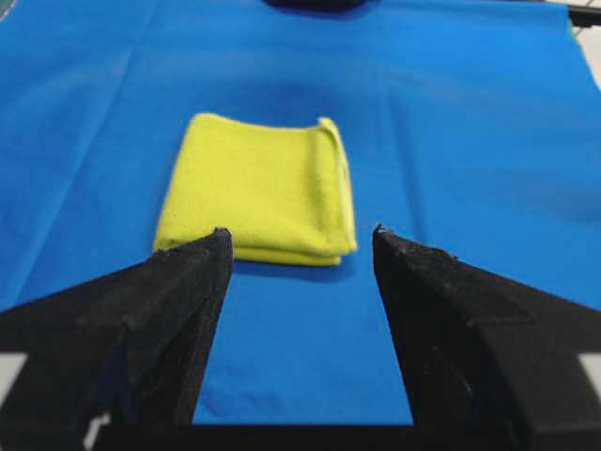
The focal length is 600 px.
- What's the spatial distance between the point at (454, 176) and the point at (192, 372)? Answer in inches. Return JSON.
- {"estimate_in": 17.3}
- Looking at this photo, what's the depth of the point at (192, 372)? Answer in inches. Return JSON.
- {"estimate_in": 5.5}
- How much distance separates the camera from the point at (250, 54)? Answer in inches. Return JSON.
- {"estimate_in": 26.4}
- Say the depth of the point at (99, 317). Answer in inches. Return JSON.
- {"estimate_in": 4.0}
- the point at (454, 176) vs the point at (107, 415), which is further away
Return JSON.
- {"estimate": "point at (454, 176)"}
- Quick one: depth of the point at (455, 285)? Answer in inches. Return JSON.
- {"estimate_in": 4.4}
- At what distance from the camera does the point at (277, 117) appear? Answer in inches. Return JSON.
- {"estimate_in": 23.2}
